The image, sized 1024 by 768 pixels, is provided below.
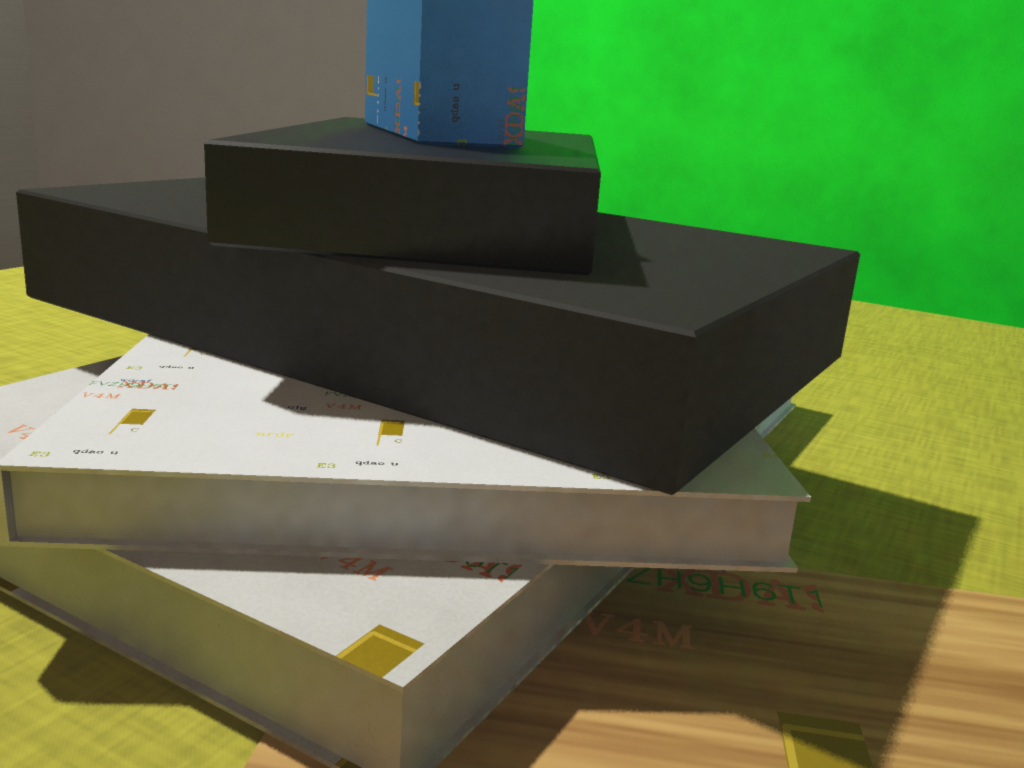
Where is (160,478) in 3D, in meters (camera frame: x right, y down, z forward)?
(-0.062, 0.017, 0.165)

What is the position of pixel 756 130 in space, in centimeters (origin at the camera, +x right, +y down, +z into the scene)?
(17.9, -18.5, 67.8)

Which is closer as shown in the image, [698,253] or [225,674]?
[225,674]

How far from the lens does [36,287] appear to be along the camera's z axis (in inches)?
10.25

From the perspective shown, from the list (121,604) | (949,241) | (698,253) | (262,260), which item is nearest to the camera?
(121,604)

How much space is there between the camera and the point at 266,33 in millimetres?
3288

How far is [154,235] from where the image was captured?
227 mm

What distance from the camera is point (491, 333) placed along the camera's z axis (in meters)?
0.18

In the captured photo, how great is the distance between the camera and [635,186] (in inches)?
28.86

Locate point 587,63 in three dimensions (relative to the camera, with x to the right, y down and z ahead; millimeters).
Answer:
(59, -251, 727)

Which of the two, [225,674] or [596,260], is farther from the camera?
[596,260]

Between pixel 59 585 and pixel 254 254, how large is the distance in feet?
0.26

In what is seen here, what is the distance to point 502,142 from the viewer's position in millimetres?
223

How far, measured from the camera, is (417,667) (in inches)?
5.51

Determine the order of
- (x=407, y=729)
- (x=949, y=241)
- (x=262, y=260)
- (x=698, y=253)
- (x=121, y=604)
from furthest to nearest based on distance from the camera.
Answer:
(x=949, y=241) > (x=698, y=253) > (x=262, y=260) > (x=121, y=604) > (x=407, y=729)

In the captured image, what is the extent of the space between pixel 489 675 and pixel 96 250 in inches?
6.14

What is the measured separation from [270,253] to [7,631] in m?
0.09

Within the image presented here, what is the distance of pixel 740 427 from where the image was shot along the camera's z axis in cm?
19.1

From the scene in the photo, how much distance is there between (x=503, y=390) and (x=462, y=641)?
0.05 m

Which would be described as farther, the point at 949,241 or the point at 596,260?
the point at 949,241

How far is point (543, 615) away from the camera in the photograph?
0.18m

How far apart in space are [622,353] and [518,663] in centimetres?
6.1

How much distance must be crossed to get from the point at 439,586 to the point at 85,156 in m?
3.88
